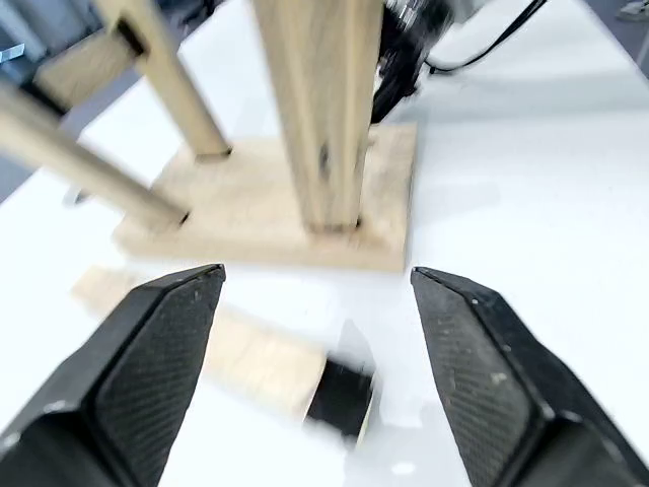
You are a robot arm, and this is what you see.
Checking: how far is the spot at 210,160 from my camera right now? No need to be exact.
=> 294 mm.
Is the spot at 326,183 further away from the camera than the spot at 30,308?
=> No.
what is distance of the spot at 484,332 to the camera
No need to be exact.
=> 61 mm.
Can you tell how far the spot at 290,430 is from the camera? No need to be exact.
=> 160 mm.
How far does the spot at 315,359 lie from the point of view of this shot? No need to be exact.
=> 170 mm.
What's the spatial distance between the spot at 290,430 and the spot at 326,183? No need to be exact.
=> 131 mm.
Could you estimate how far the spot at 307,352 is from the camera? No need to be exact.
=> 174 mm.
